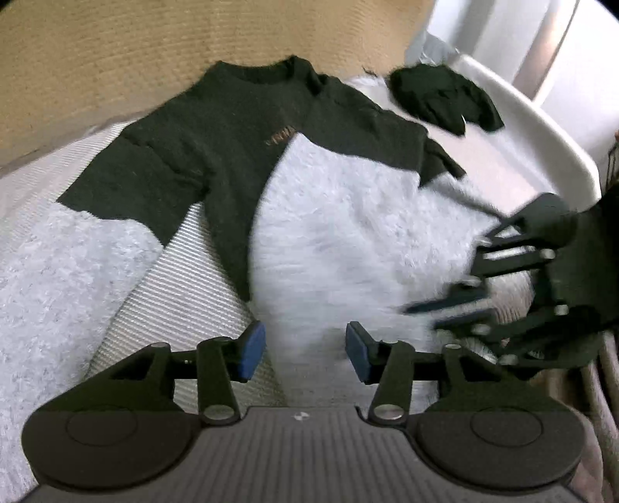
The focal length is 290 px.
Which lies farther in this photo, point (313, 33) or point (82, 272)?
point (313, 33)

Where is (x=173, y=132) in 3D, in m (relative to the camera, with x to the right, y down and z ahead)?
(-0.147, -0.154, 0.281)

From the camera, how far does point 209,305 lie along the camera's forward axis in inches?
8.26

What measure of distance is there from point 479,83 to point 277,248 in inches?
31.10

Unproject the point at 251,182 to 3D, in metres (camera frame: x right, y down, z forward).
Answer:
(-0.053, -0.087, 0.285)

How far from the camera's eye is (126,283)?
0.615 ft

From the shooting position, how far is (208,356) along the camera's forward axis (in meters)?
0.09

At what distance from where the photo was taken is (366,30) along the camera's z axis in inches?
16.69

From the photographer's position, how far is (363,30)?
0.42 metres

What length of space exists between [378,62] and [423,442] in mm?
664

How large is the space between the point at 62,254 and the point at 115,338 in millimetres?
98

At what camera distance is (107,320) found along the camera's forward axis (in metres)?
0.17

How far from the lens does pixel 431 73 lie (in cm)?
51.3

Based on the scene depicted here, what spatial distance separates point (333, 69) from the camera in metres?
0.46

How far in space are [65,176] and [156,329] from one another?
0.839ft

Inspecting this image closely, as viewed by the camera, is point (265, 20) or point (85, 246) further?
point (265, 20)

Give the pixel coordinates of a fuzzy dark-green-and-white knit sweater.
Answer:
[240,155]

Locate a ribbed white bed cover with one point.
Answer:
(186, 279)

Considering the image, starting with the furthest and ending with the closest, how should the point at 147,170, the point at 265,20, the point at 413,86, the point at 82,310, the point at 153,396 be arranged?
1. the point at 413,86
2. the point at 265,20
3. the point at 147,170
4. the point at 82,310
5. the point at 153,396
